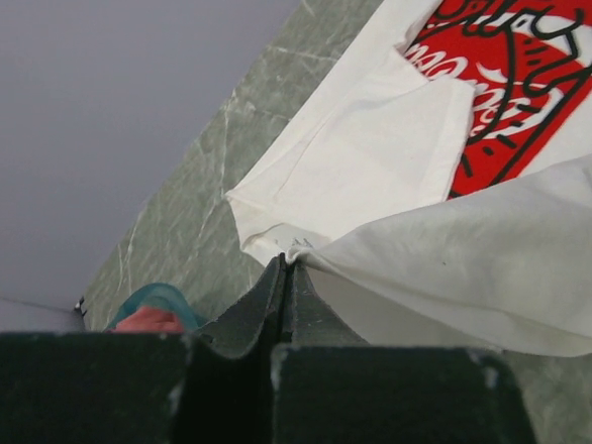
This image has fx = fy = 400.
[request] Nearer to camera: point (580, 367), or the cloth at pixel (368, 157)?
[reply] Point (580, 367) is closest.
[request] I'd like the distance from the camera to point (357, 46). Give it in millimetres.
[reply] 492 millimetres or so.
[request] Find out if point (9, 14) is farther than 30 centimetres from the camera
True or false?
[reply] True
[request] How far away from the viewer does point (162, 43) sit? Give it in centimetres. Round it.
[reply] Its depth is about 56 centimetres.
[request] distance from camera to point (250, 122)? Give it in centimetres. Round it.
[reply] The depth is 59 centimetres.
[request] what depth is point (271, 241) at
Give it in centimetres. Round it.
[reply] 46 centimetres from the camera.
